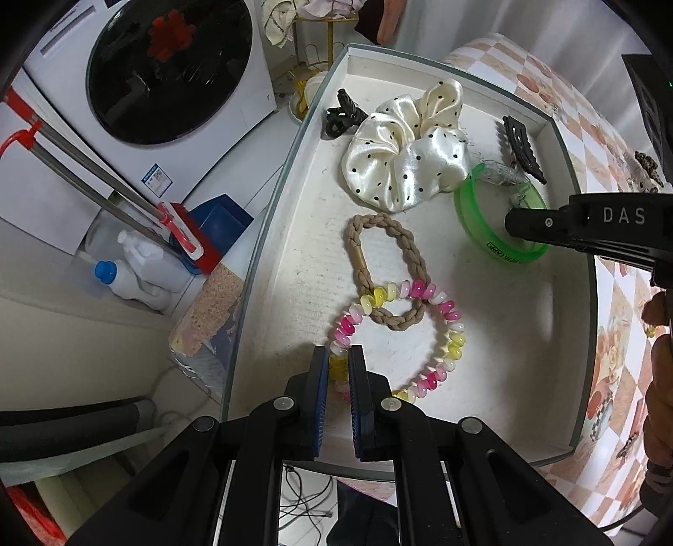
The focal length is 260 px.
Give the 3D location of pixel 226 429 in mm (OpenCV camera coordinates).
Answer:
(-34, 44, 65)

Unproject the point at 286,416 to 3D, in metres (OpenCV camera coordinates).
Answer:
(-0.015, 0.038, 0.068)

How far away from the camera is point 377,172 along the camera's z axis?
14.0cm

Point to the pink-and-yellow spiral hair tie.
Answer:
(438, 336)

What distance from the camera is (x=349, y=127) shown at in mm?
158

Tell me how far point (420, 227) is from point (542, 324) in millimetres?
112

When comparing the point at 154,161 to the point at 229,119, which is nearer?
the point at 154,161

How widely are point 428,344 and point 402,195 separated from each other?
82mm

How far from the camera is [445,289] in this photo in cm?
14.0

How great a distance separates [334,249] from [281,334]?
0.055m

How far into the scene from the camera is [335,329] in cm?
13.6

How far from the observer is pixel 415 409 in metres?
0.071

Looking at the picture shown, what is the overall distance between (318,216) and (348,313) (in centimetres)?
6.0

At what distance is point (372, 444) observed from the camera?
0.063 m

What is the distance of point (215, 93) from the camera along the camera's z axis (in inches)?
21.14

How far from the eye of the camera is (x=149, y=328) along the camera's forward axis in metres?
0.537

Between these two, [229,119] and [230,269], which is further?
[229,119]

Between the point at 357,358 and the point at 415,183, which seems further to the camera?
the point at 415,183
